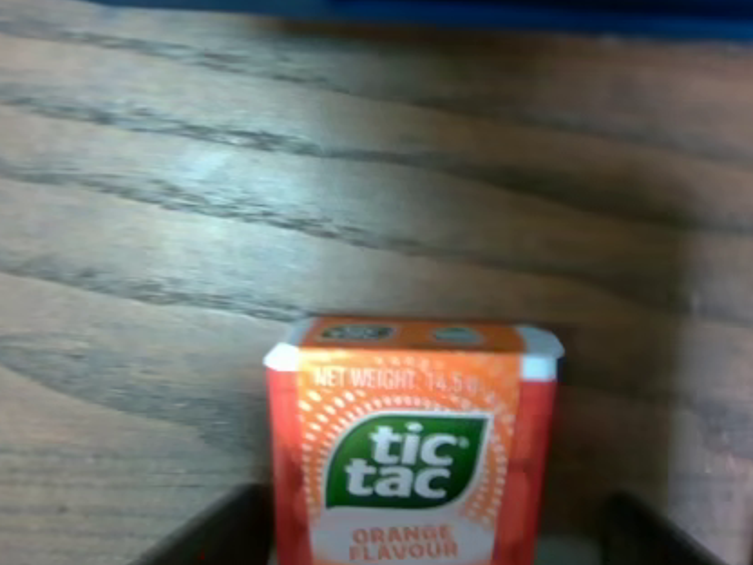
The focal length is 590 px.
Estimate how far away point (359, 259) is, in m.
0.089
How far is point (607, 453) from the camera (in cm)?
9.6
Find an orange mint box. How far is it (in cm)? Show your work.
Pixel: (413, 399)
Edges: (276, 474), (542, 474)
Size in the image = 542 - 276 = 266 px
Real size: about 3.6 cm
Distance from the camera = focal length * real size / size in the image = 590 * 3.6 / 266 = 8.0 cm
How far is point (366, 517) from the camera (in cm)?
8.1
